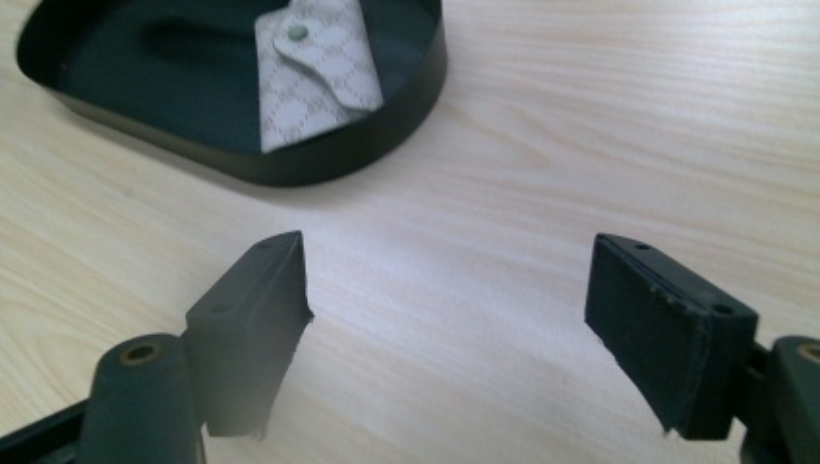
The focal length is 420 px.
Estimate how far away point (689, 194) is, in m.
0.17
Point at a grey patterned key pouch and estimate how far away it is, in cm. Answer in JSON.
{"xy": [320, 91], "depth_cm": 20.2}
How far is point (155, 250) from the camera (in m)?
0.21
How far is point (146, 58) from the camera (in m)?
0.28
